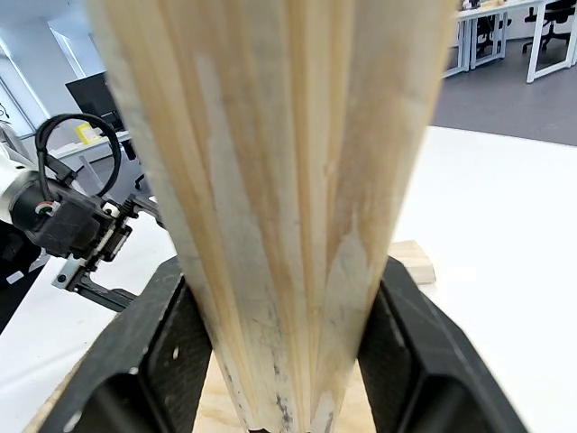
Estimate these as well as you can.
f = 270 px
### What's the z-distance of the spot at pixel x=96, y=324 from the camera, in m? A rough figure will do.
0.31 m

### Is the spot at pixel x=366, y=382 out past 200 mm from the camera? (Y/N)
N

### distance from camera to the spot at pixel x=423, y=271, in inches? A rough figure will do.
8 in

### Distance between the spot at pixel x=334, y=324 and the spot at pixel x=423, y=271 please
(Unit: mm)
169 mm

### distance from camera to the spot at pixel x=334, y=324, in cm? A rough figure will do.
6 cm

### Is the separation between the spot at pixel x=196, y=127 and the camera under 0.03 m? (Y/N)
N

